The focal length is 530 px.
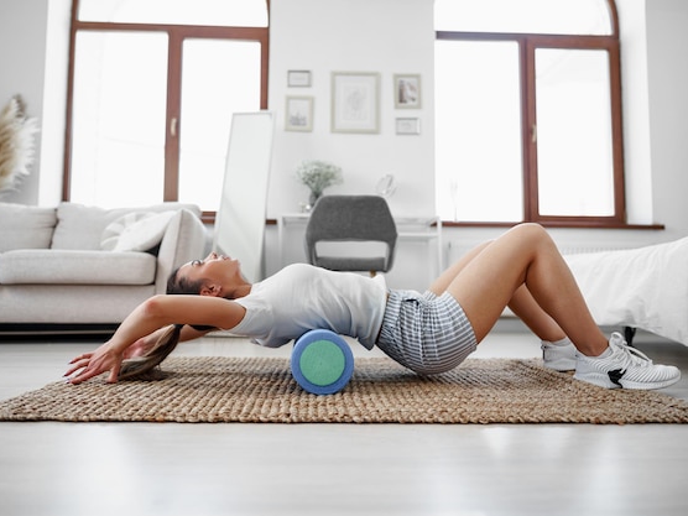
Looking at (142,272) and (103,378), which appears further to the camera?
(142,272)

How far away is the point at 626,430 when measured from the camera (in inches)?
41.5

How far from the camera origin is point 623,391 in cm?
139

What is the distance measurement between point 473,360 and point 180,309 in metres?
1.25

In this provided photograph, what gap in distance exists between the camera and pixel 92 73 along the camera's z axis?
4.32 metres

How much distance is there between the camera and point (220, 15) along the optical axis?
4.34m

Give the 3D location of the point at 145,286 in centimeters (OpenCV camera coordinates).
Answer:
(-105, 15, 277)

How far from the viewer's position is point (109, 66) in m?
4.31

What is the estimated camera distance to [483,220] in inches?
173

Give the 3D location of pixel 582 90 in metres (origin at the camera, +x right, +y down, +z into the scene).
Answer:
(2.02, -1.42, 4.52)

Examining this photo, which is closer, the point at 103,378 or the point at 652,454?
the point at 652,454

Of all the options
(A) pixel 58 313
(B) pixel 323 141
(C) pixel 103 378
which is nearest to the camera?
(C) pixel 103 378

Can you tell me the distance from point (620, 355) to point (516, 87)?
141 inches

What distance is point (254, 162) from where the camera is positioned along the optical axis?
151 inches

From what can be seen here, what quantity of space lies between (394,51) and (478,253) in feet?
10.1

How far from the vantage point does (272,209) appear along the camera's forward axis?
4075mm

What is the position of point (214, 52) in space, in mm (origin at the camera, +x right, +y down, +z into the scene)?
(-1068, -1695, 4337)

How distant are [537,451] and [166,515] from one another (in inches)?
23.9

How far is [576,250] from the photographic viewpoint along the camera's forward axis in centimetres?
414

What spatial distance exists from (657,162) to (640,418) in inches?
149

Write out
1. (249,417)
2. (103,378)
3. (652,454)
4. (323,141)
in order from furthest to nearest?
(323,141) → (103,378) → (249,417) → (652,454)

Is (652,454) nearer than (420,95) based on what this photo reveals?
Yes

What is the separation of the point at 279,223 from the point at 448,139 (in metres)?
1.73
